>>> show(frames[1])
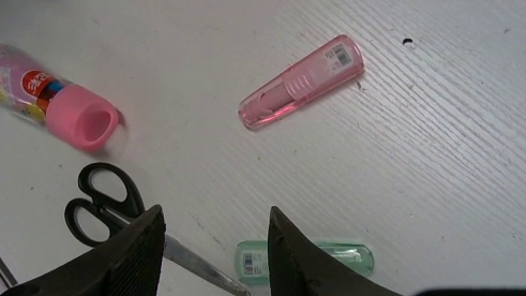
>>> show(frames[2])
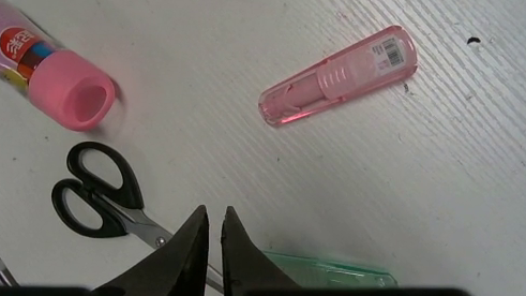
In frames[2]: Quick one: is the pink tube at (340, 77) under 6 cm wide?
yes
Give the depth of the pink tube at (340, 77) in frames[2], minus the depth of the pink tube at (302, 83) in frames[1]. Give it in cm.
-4.4 cm
